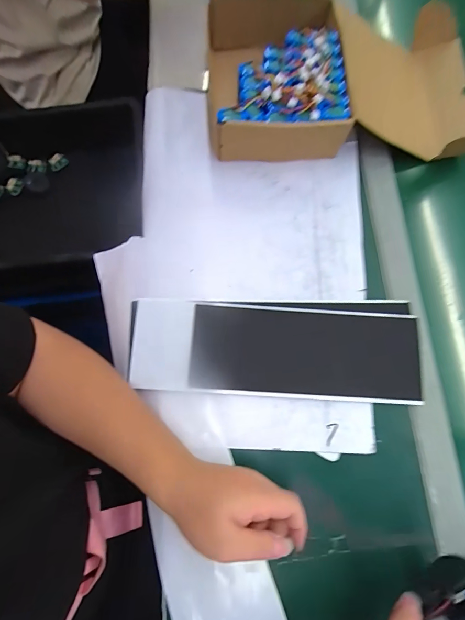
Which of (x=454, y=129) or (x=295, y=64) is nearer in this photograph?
(x=295, y=64)

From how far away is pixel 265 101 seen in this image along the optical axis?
1.222 feet

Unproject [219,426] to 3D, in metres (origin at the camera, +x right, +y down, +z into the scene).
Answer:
(-0.015, 0.134, 0.360)

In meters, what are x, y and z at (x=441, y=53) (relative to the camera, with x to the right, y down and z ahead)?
(0.319, -0.393, 0.478)

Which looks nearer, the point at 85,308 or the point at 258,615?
the point at 258,615

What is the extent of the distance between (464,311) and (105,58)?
1.017 m

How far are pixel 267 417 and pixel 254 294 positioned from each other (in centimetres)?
14.8

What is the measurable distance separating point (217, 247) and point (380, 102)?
28.6 cm

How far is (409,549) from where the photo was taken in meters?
0.342

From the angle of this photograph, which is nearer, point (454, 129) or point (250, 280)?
point (250, 280)

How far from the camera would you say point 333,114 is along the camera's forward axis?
379 mm

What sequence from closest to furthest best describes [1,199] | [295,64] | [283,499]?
[283,499]
[295,64]
[1,199]

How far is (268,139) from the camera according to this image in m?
0.391

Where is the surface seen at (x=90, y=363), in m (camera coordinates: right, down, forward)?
(-0.151, 0.057, 0.334)

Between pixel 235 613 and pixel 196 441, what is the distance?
0.558ft

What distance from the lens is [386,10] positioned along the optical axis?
5.935 feet

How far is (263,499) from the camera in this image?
281 millimetres

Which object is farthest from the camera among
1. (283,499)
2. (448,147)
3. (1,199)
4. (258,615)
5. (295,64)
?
(1,199)

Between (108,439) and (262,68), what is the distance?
0.464 meters

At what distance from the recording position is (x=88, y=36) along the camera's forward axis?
1.937ft

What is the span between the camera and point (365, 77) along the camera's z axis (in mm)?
401

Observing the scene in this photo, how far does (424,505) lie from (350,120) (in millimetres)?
453

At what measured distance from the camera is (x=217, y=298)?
0.387 metres
